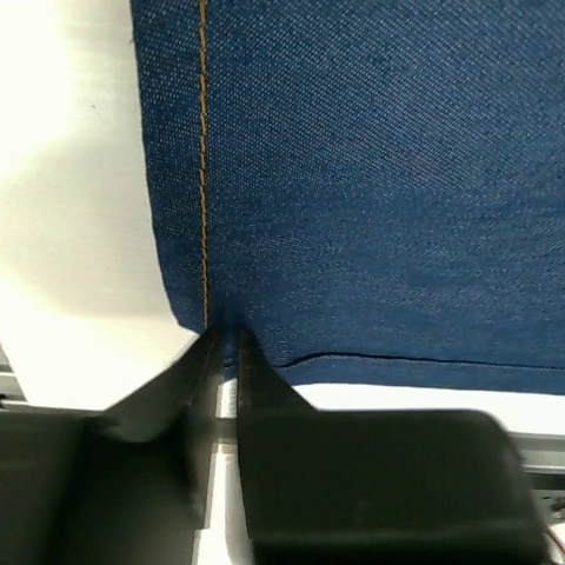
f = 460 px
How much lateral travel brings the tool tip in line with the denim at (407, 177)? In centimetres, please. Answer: right: 4.8 centimetres
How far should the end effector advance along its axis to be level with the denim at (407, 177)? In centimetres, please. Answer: 1.8 centimetres
